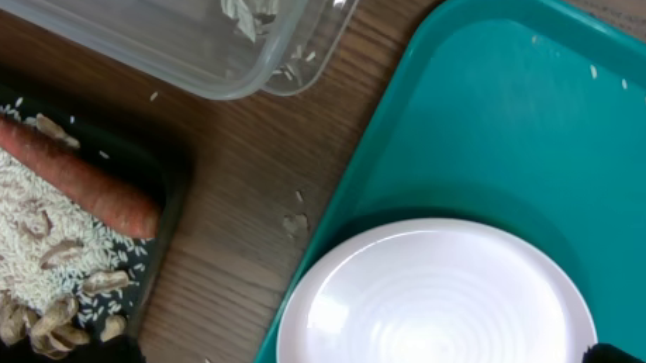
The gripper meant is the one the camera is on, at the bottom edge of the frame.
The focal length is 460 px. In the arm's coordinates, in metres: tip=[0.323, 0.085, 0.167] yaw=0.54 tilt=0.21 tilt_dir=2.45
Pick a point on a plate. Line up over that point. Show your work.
Plate: at (437, 332)
Spot straight below the gripper: (384, 180)
Gap right in the image ≈ 0.034 m
Gap up in the image ≈ -0.096 m
Image right, in the arm's axes = (cos(yaw), sin(yaw)) = (cos(0.54), sin(0.54)) = (0.858, 0.514)
Image up, in the arm's axes = (-sin(yaw), cos(yaw)) = (-0.514, 0.858)
Move = gap right × image right + gap up × image up = 0.034 × (0.858, 0.514) + (-0.096) × (-0.514, 0.858) = (0.079, -0.065) m
Target = tip + move = (0.323, 0.085) + (0.079, -0.065) = (0.402, 0.020) m
Length of the move = √(0.079² + (-0.065)²) = 0.102 m
Already lined up (within 0.02 m)? 0.102 ≥ 0.02, so no
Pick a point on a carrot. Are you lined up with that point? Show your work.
Carrot: at (104, 196)
Spot straight below the gripper: (384, 180)
Gap right in the image ≈ -0.152 m
Gap up in the image ≈ -0.006 m
Image right, in the arm's axes = (cos(yaw), sin(yaw)) = (cos(0.54), sin(0.54)) = (0.858, 0.514)
Image up, in the arm's axes = (-sin(yaw), cos(yaw)) = (-0.514, 0.858)
Move = gap right × image right + gap up × image up = -0.152 × (0.858, 0.514) + (-0.006) × (-0.514, 0.858) = (-0.127, -0.083) m
Target = tip + move = (0.323, 0.085) + (-0.127, -0.083) = (0.196, 0.002) m
Length of the move = √((-0.127)² + (-0.083)²) = 0.152 m
Lined up (within 0.02 m)? 0.152 ≥ 0.02, so no
